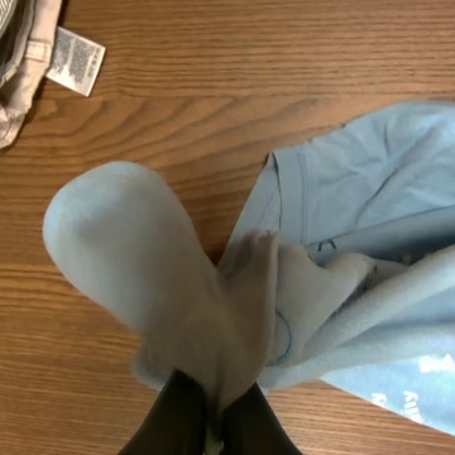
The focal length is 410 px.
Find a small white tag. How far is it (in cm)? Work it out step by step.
Position in the image: (77, 57)
Edge pixels: (63, 84), (84, 38)
Span in pixels = √((84 − 63)² + (84 − 38)²) = 51 px
Physical span ≈ 3.6 cm
Depth = focal length × physical span / span in pixels = 410 × 3.6 / 51 = 28.9 cm
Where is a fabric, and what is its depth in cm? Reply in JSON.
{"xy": [439, 209], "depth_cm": 26.8}
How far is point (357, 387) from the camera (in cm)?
27.8
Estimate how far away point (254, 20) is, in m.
0.279
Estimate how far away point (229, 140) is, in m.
0.286
